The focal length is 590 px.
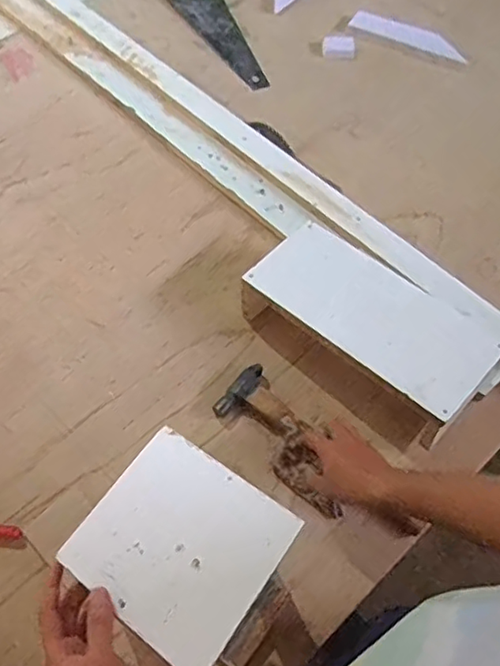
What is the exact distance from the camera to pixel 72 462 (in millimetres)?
749

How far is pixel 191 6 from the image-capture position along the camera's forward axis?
1257 millimetres

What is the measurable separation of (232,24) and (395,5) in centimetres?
39.1

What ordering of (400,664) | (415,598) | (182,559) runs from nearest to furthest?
(400,664) < (182,559) < (415,598)

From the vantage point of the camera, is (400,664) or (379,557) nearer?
(400,664)

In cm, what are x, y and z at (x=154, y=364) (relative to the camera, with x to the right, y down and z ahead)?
(-13.8, 4.5, 84.2)

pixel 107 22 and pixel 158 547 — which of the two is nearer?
pixel 158 547

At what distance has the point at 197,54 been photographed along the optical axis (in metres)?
1.218

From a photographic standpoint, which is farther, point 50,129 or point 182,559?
point 50,129

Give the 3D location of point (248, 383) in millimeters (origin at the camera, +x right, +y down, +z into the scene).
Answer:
(-2, 70, 798)

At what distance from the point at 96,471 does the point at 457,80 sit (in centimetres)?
97.3

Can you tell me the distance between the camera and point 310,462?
29.59 inches

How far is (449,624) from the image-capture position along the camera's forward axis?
0.419 m

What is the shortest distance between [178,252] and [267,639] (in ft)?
1.888

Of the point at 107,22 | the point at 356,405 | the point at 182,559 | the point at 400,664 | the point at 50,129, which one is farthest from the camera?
the point at 107,22

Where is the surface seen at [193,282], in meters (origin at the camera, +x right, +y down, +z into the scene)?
(-0.087, -0.077, 0.913)

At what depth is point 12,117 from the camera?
1071 millimetres

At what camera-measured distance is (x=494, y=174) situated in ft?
3.311

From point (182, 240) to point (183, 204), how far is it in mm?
77

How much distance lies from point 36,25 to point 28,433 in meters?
0.886

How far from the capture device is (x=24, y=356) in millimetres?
836

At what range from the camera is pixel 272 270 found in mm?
815

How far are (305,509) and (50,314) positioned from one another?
467mm
